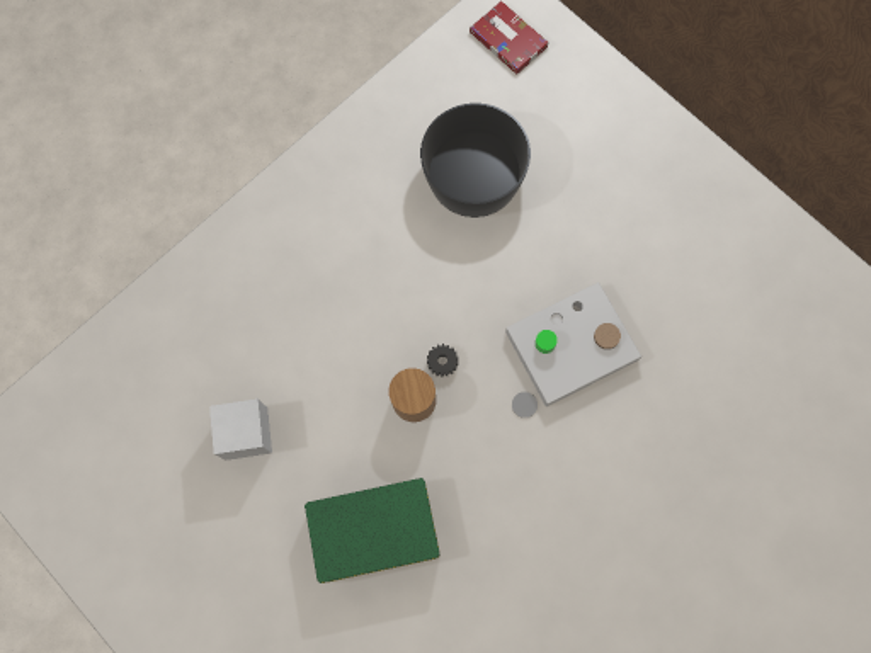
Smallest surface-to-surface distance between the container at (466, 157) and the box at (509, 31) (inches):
3.0
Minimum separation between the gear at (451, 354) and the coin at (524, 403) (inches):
2.5
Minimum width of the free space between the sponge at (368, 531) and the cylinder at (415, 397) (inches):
2.3
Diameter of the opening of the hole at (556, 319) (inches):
0.5
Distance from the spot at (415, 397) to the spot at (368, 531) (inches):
5.2
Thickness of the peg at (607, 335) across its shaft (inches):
1.0
